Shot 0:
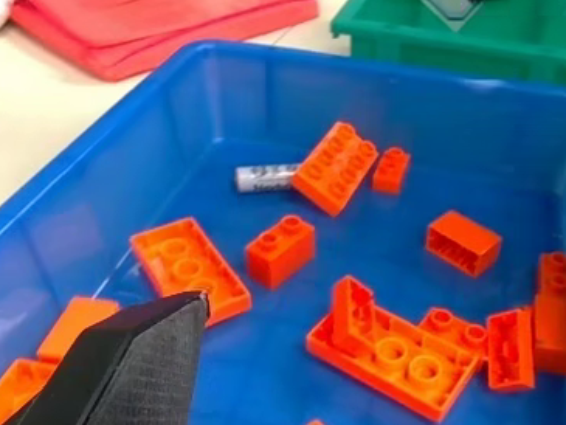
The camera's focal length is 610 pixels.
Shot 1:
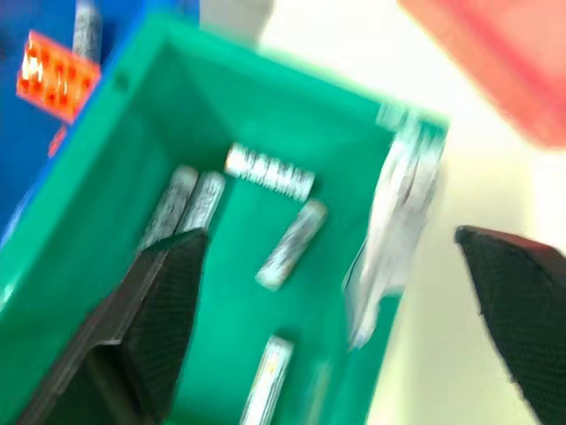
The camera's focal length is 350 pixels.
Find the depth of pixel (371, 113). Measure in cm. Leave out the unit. 13.1
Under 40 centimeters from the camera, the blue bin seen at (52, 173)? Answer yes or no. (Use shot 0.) Yes
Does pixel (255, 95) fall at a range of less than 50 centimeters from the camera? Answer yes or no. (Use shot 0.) Yes
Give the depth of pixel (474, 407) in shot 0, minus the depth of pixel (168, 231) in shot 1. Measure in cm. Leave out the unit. 4.0
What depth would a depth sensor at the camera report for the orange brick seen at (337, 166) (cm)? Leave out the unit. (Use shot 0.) 32.9
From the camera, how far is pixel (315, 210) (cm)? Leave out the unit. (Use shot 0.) 31.9
